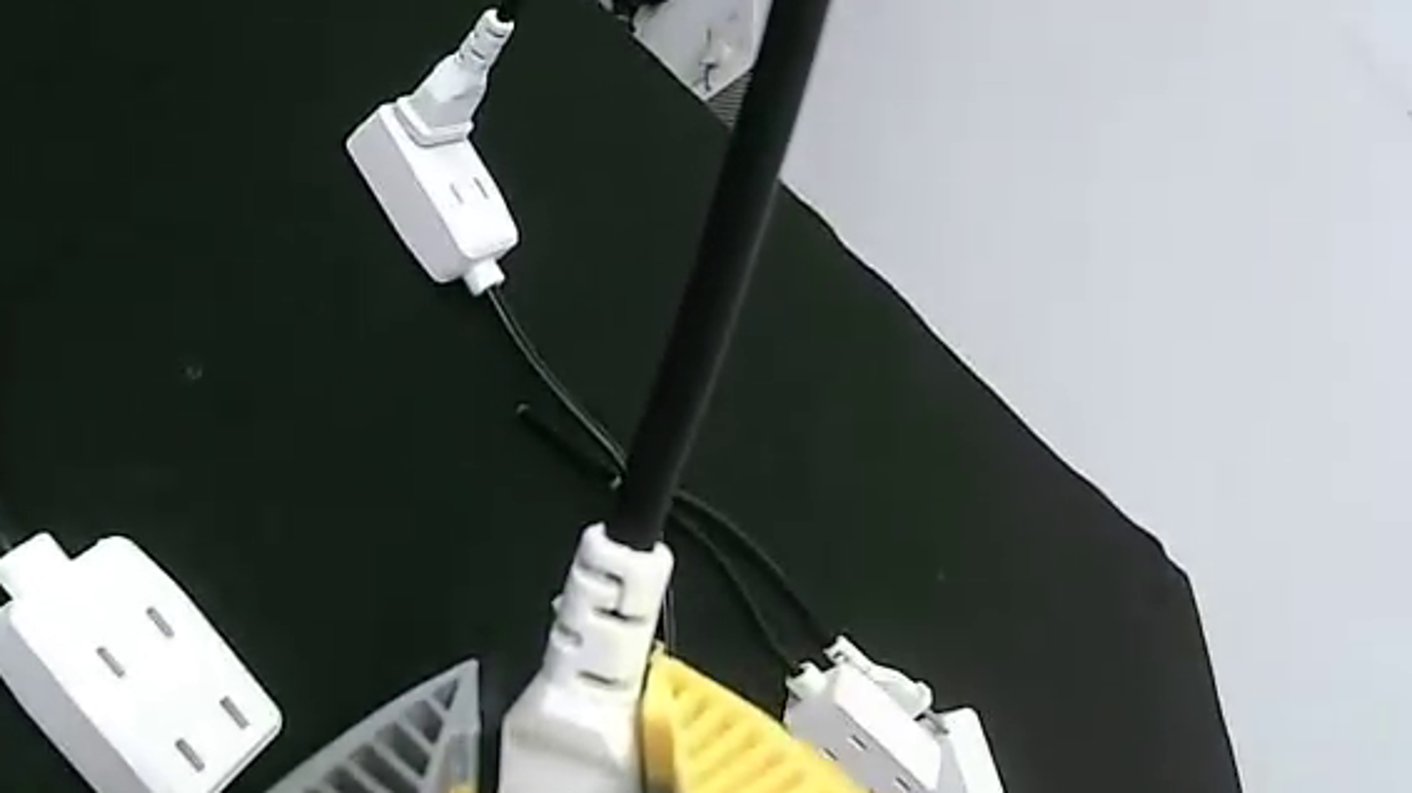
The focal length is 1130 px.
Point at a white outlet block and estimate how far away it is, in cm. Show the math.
Pixel: (125, 684)
Edge pixels: (16, 547), (223, 790)
Size in the image = √((223 - 16)² + (790 - 547)²) = 319 px
Actual size ≈ 5.9 cm
Distance from the camera = focal length × actual size / size in the image = 1130 × 5.9 / 319 = 20.9 cm
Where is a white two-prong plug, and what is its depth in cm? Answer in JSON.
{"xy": [565, 789], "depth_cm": 11.9}
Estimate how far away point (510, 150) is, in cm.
39.6
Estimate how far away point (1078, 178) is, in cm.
80.4
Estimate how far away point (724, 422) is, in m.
0.428
